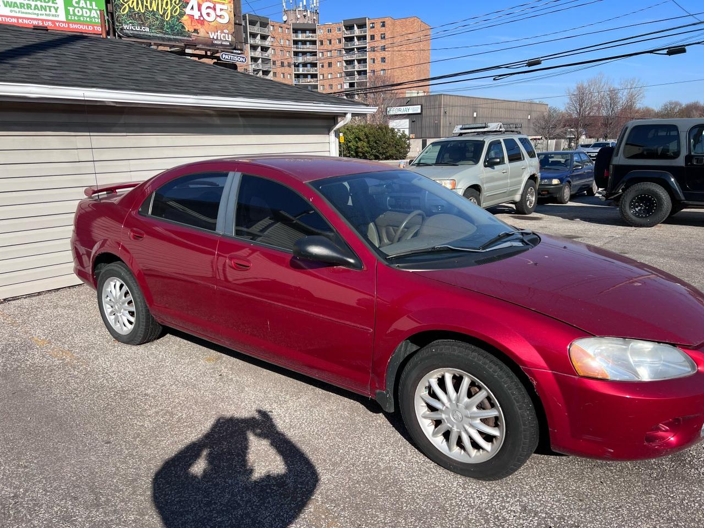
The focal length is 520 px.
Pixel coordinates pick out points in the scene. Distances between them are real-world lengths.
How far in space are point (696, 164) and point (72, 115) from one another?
10180 millimetres

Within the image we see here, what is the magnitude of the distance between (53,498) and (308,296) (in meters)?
1.70

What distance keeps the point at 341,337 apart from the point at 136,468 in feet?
4.46

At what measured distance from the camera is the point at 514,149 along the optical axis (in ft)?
38.6

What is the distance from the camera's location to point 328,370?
3219mm

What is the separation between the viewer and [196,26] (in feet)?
39.1

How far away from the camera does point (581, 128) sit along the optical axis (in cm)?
5638

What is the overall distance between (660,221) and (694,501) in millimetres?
8940

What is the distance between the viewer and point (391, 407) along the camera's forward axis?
300 centimetres

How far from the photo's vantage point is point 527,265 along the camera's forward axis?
121 inches

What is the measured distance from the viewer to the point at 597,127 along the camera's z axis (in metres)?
57.7

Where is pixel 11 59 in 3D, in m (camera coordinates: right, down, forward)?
(-4.35, -2.62, 6.67)

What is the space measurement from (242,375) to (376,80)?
78.8 metres

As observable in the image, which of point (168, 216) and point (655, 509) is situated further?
point (168, 216)

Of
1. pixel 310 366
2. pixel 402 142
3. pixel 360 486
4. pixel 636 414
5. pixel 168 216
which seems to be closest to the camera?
pixel 636 414

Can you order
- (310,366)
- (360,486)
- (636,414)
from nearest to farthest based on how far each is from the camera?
(636,414)
(360,486)
(310,366)

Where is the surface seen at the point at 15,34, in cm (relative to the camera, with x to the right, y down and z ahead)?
(-531, -362, 823)

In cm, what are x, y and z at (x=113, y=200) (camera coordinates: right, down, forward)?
(-217, -58, 475)

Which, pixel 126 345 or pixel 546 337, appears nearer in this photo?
pixel 546 337

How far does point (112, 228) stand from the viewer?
4.50 meters

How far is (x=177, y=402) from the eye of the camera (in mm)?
3680

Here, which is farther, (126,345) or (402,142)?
(402,142)

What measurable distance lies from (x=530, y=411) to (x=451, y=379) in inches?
16.2
